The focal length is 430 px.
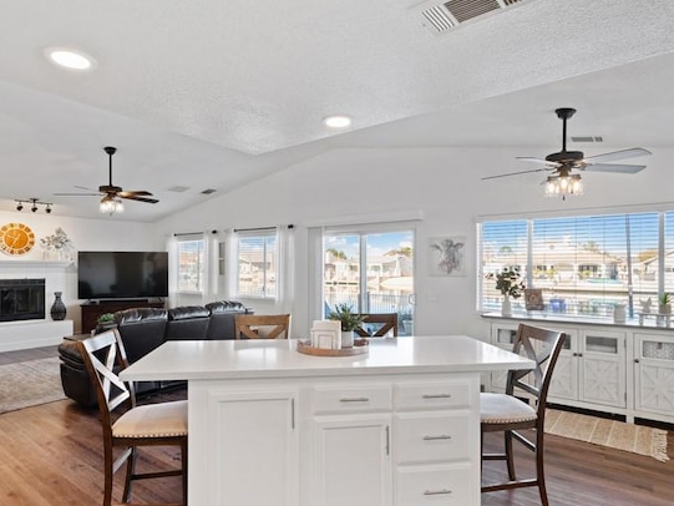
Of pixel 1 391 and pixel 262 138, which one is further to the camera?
pixel 1 391

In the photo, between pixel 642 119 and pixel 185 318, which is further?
pixel 185 318

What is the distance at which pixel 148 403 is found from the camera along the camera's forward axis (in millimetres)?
4487

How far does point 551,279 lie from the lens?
4.91 m

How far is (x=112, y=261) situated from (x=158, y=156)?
3.52 meters

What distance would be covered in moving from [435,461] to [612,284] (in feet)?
11.3

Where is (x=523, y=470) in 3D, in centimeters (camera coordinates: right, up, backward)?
(131, -152, -301)

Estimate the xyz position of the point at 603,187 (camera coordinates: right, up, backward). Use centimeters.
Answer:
(280, 69, -451)

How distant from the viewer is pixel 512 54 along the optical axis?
191 centimetres

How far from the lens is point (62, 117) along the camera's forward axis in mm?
4398

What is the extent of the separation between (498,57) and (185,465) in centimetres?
253

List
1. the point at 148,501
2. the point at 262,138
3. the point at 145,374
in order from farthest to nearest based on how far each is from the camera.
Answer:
1. the point at 262,138
2. the point at 148,501
3. the point at 145,374

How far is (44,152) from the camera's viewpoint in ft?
17.0

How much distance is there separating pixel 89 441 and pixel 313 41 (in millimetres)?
3520

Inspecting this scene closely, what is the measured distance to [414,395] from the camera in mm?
2244

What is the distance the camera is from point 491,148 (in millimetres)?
5134

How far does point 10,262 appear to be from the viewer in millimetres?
7215

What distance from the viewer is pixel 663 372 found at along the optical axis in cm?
381

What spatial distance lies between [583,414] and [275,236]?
4940 mm

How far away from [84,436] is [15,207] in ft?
17.5

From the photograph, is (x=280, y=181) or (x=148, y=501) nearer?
(x=148, y=501)

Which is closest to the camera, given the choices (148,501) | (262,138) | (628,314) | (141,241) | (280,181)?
(148,501)

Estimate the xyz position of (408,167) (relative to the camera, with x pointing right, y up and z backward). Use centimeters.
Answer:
(95, 115, -577)
